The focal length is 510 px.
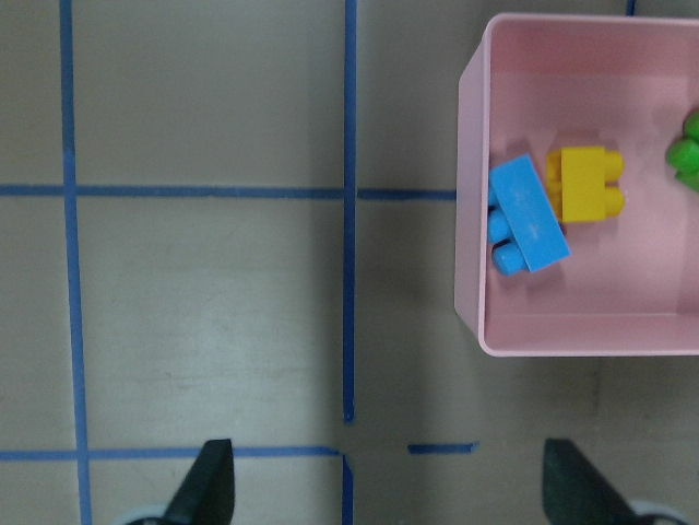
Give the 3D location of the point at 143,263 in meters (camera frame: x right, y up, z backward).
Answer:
(-0.183, 0.001, -0.444)

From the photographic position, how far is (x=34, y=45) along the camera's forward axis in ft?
1.39

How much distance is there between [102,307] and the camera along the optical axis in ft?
1.46

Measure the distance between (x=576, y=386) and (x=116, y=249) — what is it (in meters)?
0.44

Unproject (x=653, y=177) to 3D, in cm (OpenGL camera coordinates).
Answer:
(27.4, 7.9, -46.0)

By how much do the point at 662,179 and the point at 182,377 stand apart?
18.51 inches

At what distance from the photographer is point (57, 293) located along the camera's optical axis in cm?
44.2

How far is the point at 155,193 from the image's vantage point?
0.44m

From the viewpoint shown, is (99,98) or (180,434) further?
(180,434)

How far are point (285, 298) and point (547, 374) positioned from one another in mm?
254

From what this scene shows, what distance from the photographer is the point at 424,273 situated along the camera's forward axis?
0.46 meters

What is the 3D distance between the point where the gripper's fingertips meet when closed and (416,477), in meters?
0.35

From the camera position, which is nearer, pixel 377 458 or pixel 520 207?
pixel 520 207

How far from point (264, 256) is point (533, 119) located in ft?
0.88

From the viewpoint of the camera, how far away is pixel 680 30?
0.37 m

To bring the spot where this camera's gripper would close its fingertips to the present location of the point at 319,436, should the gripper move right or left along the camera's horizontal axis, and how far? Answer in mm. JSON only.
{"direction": "left", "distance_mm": 43}

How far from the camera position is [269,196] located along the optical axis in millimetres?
445

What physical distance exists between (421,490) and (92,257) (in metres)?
0.37

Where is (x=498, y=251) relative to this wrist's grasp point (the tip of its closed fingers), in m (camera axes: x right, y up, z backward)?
(0.112, 0.069, -0.271)

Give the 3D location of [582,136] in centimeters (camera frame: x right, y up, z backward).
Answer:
(20.6, 11.5, -45.3)

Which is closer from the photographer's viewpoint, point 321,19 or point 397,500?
point 321,19

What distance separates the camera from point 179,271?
44.7cm

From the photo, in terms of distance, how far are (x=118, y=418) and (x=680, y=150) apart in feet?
1.81

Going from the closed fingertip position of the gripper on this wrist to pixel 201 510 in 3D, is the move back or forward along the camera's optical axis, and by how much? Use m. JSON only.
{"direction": "back", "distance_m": 0.045}

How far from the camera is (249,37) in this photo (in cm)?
43.2
